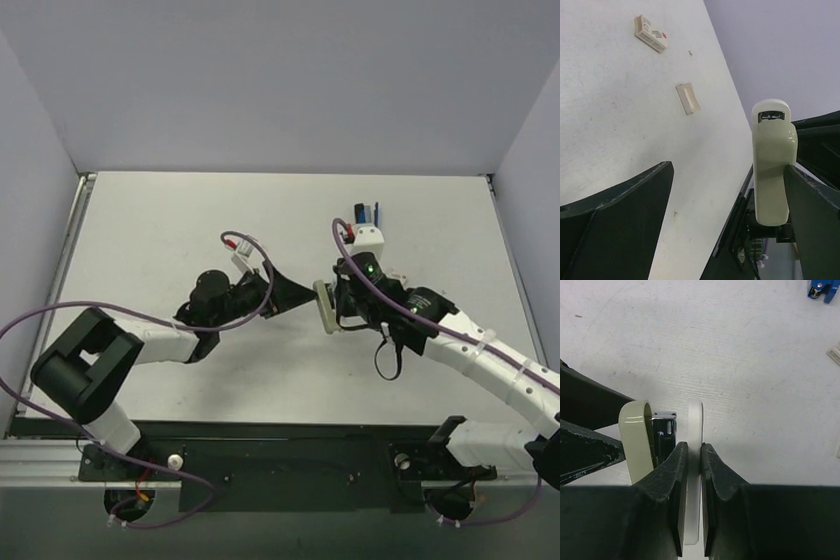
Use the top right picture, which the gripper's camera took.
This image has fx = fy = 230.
the beige cover at (771, 169) grasp width: 3 cm.
nearer to lens (the beige cover at (771, 169) / the box at (652, 34)): The beige cover.
longest side of the beige cover at (771, 169): 10 cm.
